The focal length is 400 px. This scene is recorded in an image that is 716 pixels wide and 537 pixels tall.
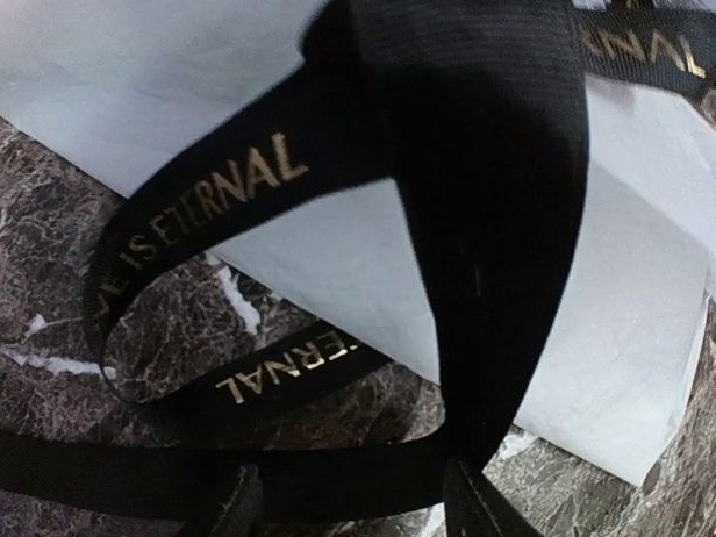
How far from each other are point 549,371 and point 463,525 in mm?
79

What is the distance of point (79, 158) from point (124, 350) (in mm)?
85

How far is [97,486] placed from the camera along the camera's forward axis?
0.10 metres

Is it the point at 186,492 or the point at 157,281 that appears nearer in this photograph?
the point at 186,492

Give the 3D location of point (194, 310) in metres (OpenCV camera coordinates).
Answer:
(-0.057, 0.015, 0.130)

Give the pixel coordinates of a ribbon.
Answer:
(484,165)

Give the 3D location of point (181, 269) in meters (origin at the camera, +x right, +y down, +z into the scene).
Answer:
(-0.063, 0.000, 0.134)

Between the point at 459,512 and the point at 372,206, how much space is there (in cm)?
10.7

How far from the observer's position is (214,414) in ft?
0.39

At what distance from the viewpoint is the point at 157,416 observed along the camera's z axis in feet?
0.39

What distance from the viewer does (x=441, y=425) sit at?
0.427 ft

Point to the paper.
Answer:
[101,61]

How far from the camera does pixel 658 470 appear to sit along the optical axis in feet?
0.44

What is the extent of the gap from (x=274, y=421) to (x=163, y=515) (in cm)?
5.4

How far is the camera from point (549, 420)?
0.12m

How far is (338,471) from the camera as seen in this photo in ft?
0.39

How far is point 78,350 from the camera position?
0.12m
